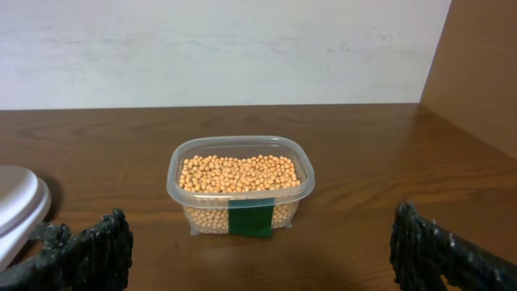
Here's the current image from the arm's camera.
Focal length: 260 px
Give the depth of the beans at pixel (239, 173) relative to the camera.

31.1 cm or so.

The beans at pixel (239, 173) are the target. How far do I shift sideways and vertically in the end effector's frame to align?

Shift 2.1 cm to the left and 8.9 cm down.

